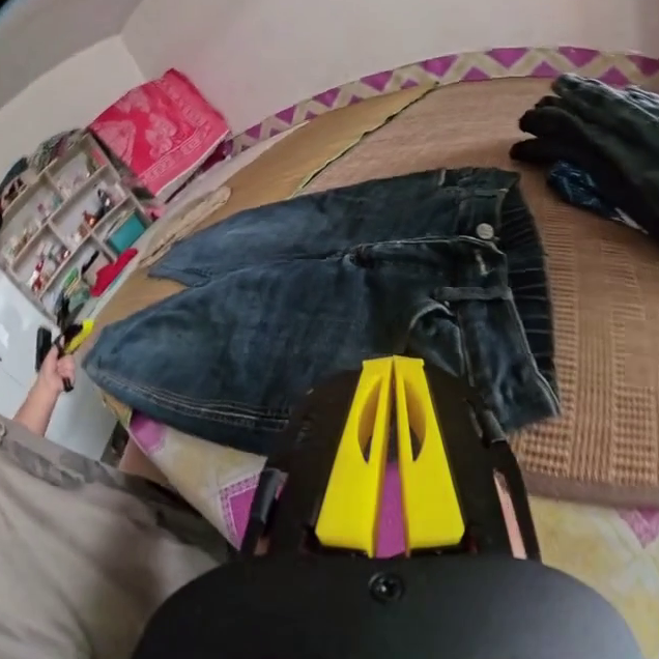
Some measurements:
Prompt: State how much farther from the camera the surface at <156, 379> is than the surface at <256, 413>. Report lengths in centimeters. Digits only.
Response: 22

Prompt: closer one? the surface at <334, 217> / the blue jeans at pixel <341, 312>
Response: blue jeans at pixel <341, 312>

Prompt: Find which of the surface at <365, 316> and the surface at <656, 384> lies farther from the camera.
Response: surface at <365, 316>

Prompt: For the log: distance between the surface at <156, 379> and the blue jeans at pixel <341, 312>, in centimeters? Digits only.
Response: 50

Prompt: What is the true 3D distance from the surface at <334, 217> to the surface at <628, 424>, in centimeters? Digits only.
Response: 68

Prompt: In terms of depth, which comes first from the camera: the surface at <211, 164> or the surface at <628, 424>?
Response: surface at <628, 424>

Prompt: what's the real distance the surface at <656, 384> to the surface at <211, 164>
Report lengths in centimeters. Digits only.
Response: 402

